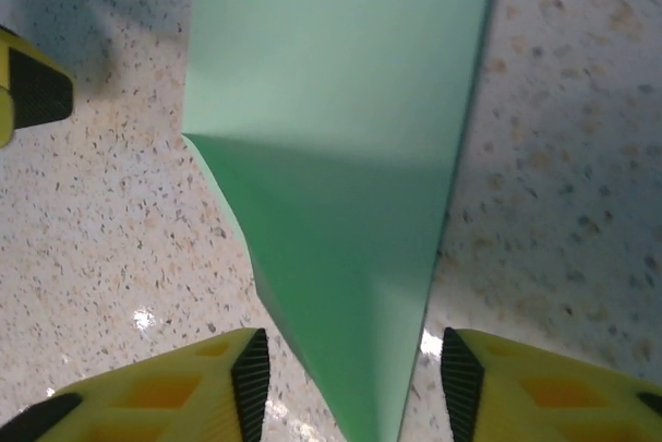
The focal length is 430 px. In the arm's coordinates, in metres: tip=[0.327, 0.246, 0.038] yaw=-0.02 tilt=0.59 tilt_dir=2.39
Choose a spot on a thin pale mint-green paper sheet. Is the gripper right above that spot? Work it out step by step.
Thin pale mint-green paper sheet: at (337, 34)
Spot straight below the gripper: (403, 306)
Offset right in the image: about -0.019 m
Offset up in the image: about 0.077 m
Image right, in the arm's axes = (cos(yaw), sin(yaw)) = (cos(-0.02), sin(-0.02)) = (1.000, -0.020)
Image up, in the arm's axes = (-sin(yaw), cos(yaw)) = (0.020, 1.000)
Move = offset right * image right + offset up * image up = -0.019 * (1.000, -0.020) + 0.077 * (0.020, 1.000) = (-0.017, 0.077) m
Target = tip + move = (0.327, 0.246) + (-0.017, 0.077) = (0.310, 0.323) m
Distance to move = sqrt((-0.017)^2 + 0.077^2) = 0.079 m
Lined up (within 0.02 m)? 0.079 >= 0.02, so no
